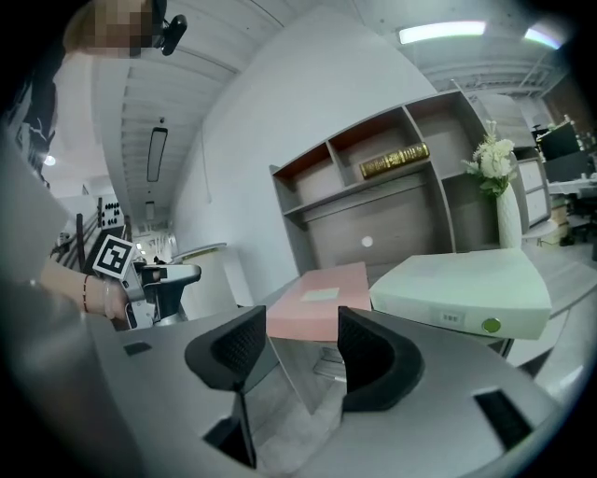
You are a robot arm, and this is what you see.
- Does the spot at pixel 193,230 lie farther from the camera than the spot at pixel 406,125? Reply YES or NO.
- YES.
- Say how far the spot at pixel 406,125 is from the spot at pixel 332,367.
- 108.9 centimetres.
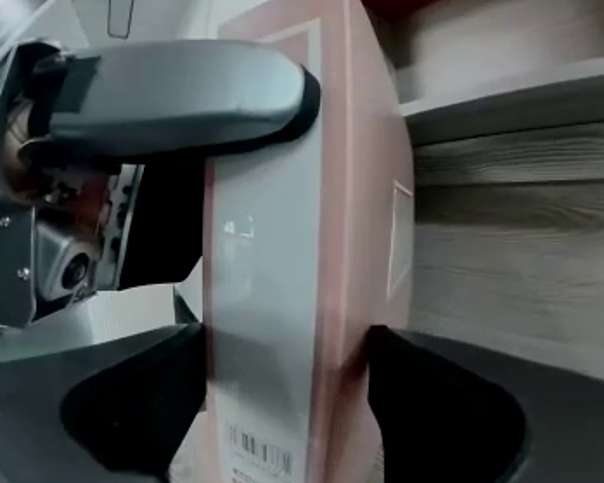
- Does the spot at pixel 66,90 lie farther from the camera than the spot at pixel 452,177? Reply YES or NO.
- NO.
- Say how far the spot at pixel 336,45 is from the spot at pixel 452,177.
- 27.6 centimetres.
